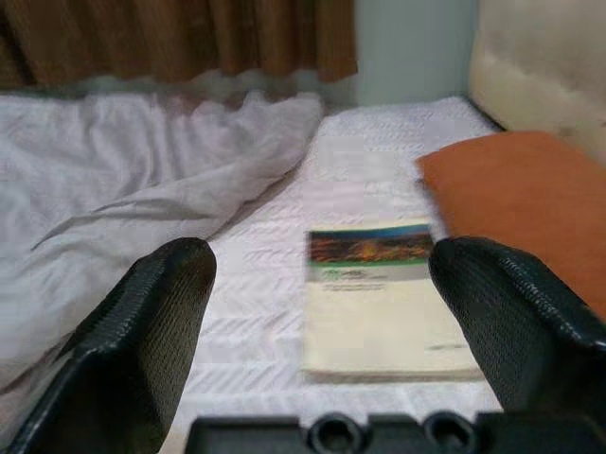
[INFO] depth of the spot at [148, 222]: 576mm.
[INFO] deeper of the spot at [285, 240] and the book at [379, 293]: The spot at [285, 240].
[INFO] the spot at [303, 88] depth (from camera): 1110mm.
